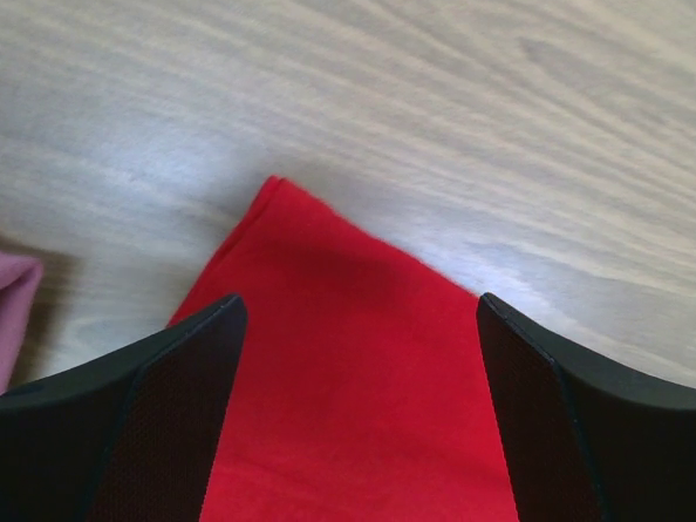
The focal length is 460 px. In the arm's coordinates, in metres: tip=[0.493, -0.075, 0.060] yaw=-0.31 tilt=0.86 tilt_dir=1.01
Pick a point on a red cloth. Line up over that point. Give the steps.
Red cloth: at (360, 417)
Going straight down, the gripper lands at: (334, 286)
Offset right in the picture ≈ 0.011 m
Offset up in the picture ≈ -0.057 m
Picture right, in the arm's axes = (cos(yaw), sin(yaw)) = (cos(-0.31), sin(-0.31)) = (0.952, -0.305)
Picture up, in the arm's axes = (-sin(yaw), cos(yaw)) = (0.305, 0.952)
Move = offset right · picture right + offset up · picture up = 0.011 · (0.952, -0.305) + (-0.057) · (0.305, 0.952) = (-0.007, -0.058) m
Goal = tip + move = (0.493, -0.075) + (-0.007, -0.058) = (0.486, -0.133) m
Length of the move = √((-0.007)² + (-0.058)²) = 0.058 m
Lined up before moving (within 0.02 m)? 0.058 ≥ 0.02, so no
